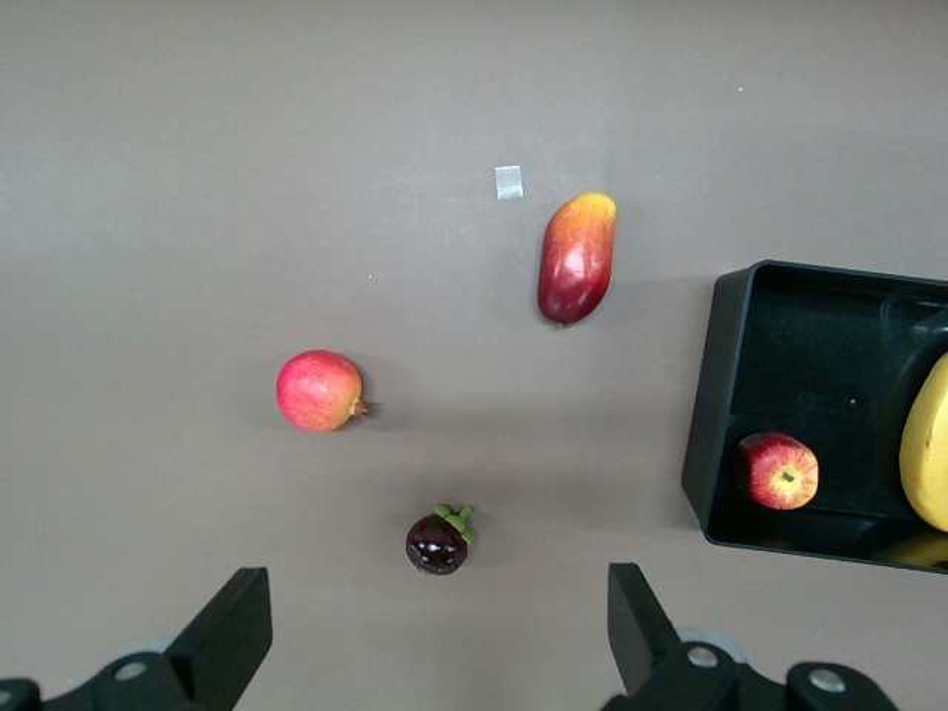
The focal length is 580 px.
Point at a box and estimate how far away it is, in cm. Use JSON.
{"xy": [821, 354], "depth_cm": 55.6}
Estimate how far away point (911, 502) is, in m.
0.556
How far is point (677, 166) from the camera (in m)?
0.537
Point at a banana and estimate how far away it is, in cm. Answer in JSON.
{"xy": [923, 452], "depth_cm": 53.4}
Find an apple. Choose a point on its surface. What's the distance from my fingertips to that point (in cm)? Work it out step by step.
Where the fingertips would meet: pixel (442, 578), depth ~ 16.4 cm
Apple: pixel (775, 467), depth ~ 50.9 cm
Forward = object depth - fingertip depth = 50.9 - 16.4 = 34.5 cm
Right of the fingertips ~ 27.5 cm
Down from the fingertips ~ 3.2 cm
Distance = sqrt(forward**2 + right**2 + down**2) = sqrt(34.5**2 + 27.5**2 + 3.2**2) = 44.2 cm
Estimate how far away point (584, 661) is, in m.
0.612
